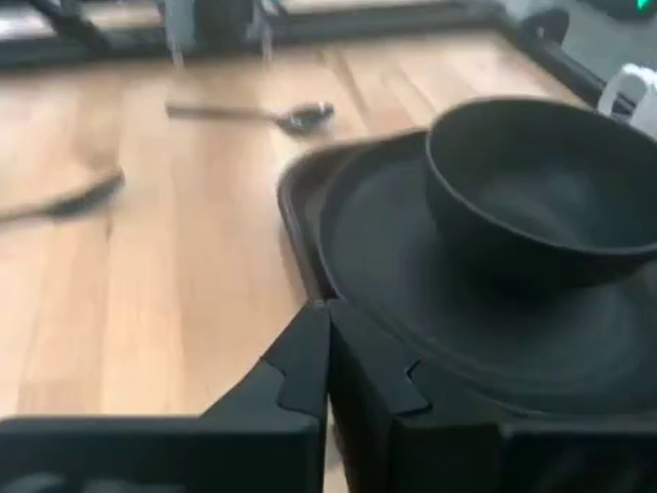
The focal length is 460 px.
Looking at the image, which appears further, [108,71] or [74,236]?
[108,71]

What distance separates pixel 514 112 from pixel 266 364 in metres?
0.314

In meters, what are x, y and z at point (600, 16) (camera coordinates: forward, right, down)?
(2.798, 1.579, -1.341)

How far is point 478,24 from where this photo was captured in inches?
24.03

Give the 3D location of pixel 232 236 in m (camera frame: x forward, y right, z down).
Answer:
(0.337, -0.073, -0.007)

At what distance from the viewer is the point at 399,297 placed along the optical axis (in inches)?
11.58

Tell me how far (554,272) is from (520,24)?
1.459 ft

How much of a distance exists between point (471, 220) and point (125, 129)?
340 mm

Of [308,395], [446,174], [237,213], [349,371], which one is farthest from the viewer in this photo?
[237,213]

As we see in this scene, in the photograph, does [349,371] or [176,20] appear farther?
[176,20]

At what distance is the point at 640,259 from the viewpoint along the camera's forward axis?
0.786 ft

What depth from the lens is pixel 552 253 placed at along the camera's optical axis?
23.5 centimetres

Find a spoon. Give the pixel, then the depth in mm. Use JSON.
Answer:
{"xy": [261, 114], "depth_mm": 450}

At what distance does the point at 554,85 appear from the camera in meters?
0.516

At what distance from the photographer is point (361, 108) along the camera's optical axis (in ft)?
1.539

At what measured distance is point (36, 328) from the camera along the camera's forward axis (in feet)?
0.889

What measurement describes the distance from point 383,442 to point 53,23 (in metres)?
0.577

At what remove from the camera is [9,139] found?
1.335ft
